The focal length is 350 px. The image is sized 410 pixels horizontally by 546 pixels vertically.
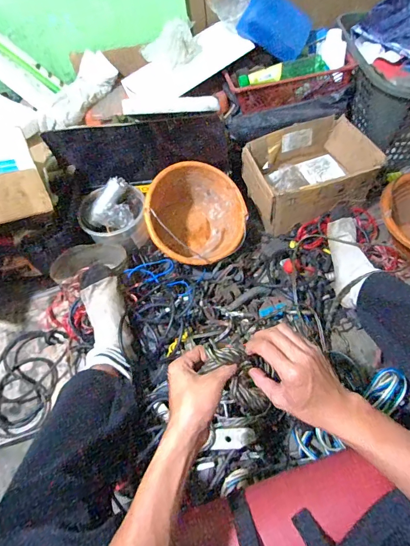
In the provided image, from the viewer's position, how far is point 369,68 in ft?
2.519

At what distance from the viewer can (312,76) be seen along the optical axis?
84.5cm

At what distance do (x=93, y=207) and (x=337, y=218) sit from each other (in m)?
0.616

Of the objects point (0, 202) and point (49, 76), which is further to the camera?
point (49, 76)

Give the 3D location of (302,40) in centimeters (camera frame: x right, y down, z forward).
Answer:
(25.7, -61.2, 84.5)

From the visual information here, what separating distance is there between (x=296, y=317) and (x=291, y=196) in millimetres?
279

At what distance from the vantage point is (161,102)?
732mm

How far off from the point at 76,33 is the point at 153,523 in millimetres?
1103

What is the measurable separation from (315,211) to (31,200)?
0.647 metres

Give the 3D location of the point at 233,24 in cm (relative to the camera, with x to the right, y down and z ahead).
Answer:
(7.7, -65.4, 84.6)

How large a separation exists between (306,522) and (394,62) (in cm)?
99.8

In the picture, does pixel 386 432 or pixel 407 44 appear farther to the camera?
pixel 407 44

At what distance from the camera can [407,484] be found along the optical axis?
1.230 feet

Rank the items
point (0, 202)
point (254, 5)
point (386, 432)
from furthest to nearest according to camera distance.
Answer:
point (254, 5) > point (0, 202) > point (386, 432)

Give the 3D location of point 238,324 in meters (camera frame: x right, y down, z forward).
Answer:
(0.076, 0.110, 0.792)

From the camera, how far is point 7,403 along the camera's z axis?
828 millimetres

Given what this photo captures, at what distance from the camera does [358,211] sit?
87.4 cm

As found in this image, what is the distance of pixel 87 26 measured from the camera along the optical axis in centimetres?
91.0

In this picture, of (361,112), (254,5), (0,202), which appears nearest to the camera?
(0,202)

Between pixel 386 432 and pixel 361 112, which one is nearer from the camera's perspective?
pixel 386 432

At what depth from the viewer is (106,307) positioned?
2.490 ft

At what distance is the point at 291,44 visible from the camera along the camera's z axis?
0.841 m

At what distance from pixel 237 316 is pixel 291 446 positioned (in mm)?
272
